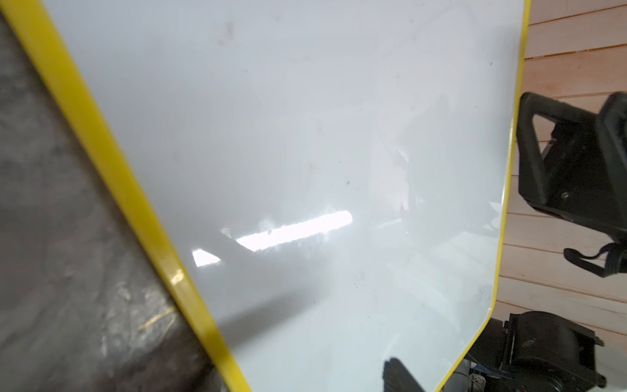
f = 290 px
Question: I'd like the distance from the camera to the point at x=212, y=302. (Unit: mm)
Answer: ~85 millimetres.

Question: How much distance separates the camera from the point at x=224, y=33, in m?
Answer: ~0.072 metres.

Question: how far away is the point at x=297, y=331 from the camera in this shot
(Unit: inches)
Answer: ~4.5 inches.

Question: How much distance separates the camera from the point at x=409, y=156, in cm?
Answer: ~14.2 centimetres.

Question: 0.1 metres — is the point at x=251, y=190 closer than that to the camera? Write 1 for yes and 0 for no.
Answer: 1

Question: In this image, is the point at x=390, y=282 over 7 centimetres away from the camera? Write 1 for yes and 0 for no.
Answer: 1

